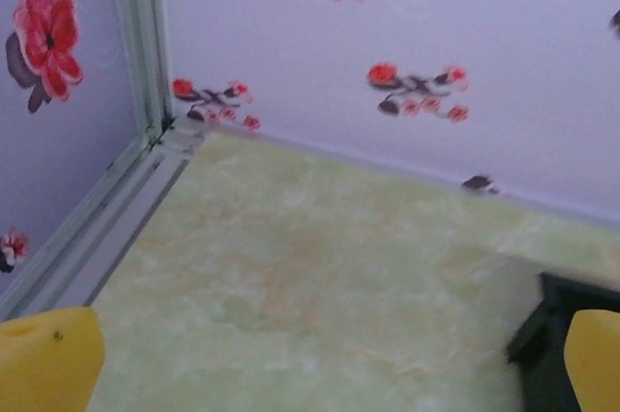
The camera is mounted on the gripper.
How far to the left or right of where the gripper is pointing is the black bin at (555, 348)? Right 0.151m
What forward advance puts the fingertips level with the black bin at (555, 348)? Roughly 0.147m
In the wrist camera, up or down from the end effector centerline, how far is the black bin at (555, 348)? Down 0.196m
